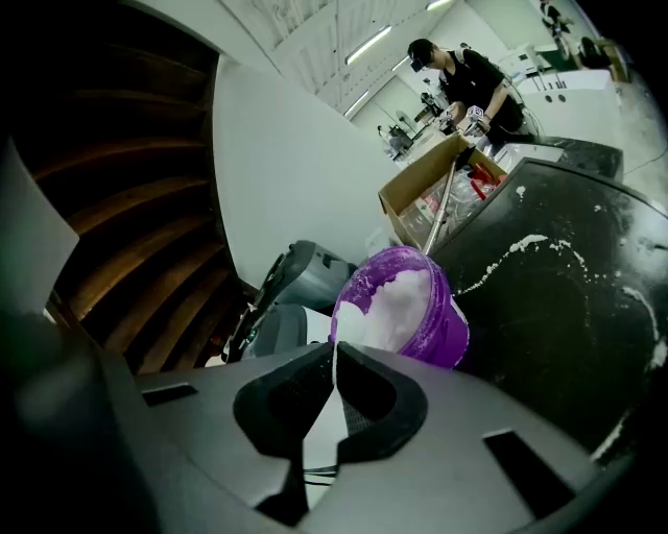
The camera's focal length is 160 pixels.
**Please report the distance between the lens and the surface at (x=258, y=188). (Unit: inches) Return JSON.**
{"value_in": 42.5}

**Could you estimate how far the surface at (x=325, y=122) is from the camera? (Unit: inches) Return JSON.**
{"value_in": 35.1}

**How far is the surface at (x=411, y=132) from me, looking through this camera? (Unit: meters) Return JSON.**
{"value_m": 4.494}

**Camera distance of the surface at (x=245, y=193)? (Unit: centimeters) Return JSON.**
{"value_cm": 108.9}

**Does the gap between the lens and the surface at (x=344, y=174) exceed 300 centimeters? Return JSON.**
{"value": false}

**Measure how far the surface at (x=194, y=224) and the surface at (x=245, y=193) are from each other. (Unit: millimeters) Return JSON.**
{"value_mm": 458}

